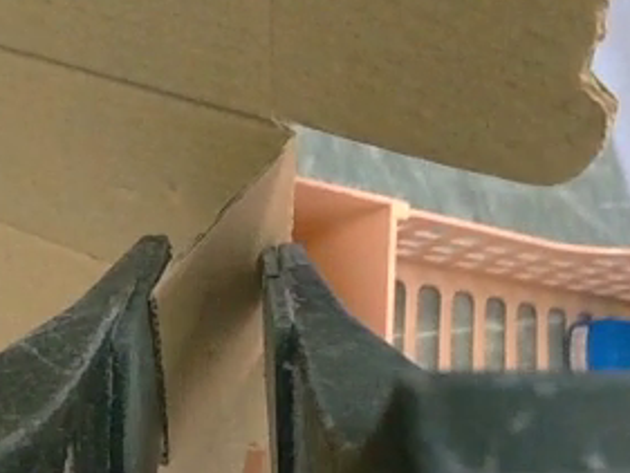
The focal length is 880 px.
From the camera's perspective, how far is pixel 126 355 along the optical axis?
0.363ft

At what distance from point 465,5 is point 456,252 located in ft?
1.073

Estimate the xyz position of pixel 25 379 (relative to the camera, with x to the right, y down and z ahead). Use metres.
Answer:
(-0.030, 0.015, 0.090)

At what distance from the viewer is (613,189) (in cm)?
56.2

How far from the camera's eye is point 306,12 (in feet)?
0.361

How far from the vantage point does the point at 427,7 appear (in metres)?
0.100

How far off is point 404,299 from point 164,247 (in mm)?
321

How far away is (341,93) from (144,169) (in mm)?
49

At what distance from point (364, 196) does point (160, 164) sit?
0.189m

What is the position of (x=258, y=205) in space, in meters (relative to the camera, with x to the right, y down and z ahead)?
(-0.009, -0.005, 0.138)

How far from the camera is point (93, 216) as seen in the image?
0.169 meters

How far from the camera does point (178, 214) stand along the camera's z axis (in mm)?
157

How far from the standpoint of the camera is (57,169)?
0.534ft

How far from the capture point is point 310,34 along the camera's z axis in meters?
0.113

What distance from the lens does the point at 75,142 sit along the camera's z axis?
15.5 centimetres

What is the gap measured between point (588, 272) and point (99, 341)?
1.222ft

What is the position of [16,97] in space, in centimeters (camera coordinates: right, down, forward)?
(-5.3, -2.5, 15.2)
